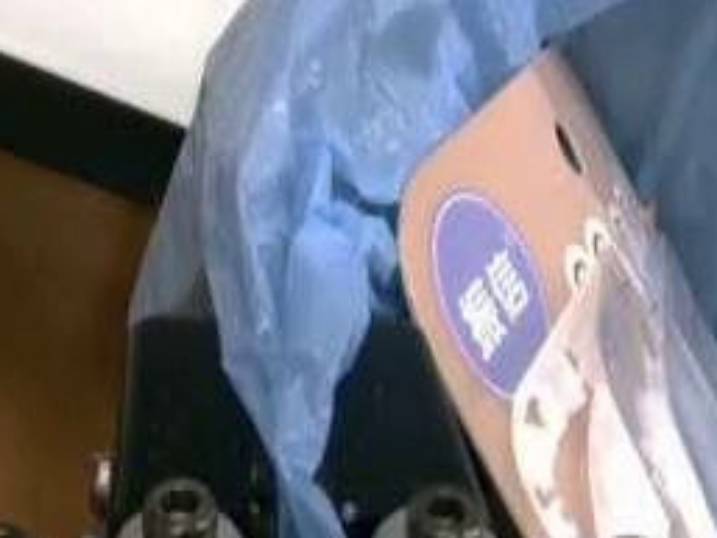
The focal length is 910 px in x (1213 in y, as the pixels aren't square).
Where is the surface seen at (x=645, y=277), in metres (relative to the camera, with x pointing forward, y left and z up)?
(0.184, -0.053, -0.001)

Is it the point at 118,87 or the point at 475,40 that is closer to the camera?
the point at 475,40

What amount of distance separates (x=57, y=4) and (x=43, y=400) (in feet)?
2.88

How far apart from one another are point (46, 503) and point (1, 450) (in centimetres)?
7.7

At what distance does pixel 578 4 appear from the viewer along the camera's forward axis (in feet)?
0.56

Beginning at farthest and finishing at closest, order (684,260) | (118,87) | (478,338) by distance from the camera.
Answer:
(118,87)
(684,260)
(478,338)

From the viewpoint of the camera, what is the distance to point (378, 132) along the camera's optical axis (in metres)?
0.13

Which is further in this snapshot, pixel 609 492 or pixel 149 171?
pixel 149 171

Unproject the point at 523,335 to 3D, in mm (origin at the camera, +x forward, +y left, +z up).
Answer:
(144, -24, -8)

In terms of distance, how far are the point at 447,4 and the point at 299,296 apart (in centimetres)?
5.4

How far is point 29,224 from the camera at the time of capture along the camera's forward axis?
49.37 inches

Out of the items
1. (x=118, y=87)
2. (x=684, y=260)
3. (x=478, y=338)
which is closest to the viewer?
(x=478, y=338)

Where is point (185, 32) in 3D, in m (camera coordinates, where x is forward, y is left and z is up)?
(0.329, 0.064, 0.065)

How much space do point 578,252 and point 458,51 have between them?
0.108ft

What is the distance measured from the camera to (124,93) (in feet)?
1.00

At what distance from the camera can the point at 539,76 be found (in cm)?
16.8

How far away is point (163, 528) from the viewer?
9.1 cm

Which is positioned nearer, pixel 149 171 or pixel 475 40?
pixel 475 40

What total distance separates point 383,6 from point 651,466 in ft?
0.24

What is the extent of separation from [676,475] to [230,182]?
94 millimetres

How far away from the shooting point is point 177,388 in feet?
0.36

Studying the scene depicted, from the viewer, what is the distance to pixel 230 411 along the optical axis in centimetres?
10.9

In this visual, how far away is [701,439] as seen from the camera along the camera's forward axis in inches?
6.94
